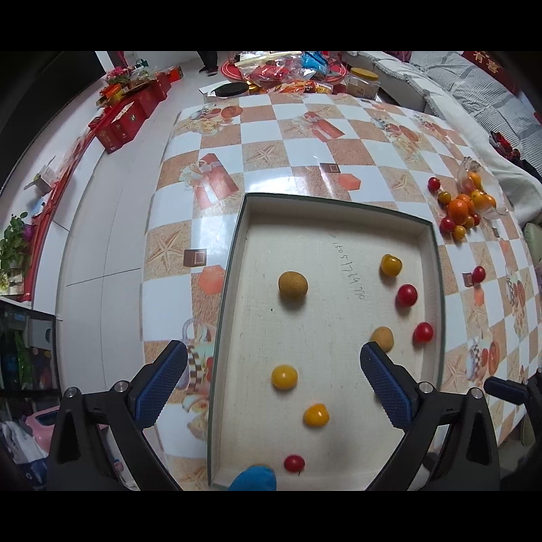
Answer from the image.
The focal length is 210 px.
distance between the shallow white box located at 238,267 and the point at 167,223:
11.1 cm
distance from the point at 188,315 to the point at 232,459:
15.9 cm
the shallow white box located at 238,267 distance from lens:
19.9 cm
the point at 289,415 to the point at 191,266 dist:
17.6 cm
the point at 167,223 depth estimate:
22.1 cm
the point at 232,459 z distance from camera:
15.2 cm
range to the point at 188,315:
19.3 cm
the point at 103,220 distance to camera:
92.6 cm
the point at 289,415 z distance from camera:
16.5 cm
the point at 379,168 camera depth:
24.2 cm
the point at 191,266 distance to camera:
20.6 cm
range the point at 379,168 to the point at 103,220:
138.9 cm
